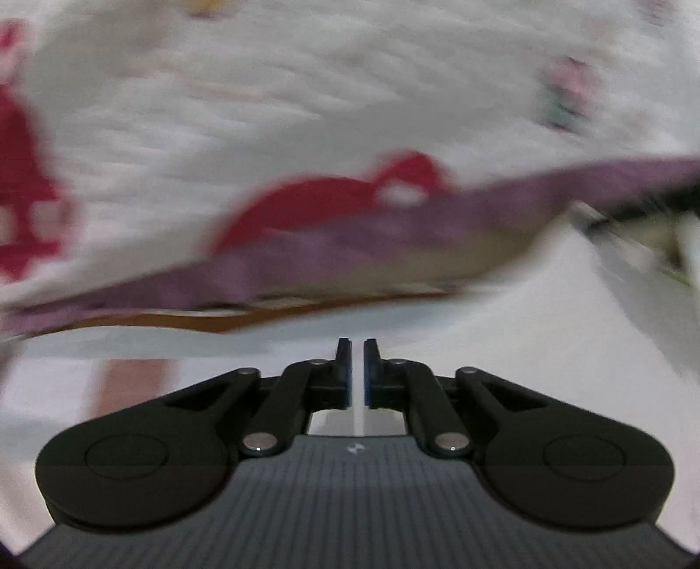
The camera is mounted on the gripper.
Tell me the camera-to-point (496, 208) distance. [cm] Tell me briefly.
Approximately 25.1 cm.
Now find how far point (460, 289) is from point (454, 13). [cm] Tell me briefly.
I'd say 23.0 cm.
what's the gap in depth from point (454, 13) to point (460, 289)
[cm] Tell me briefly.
Estimated 12.2 cm.
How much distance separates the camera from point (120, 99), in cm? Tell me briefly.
15.6 cm from the camera.
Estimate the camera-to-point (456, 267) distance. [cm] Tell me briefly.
The camera is 28.1 cm from point (456, 267).
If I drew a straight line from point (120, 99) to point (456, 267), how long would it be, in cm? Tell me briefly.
I get 30.0 cm.
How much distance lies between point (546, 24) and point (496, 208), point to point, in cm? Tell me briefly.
Estimated: 17.1 cm.
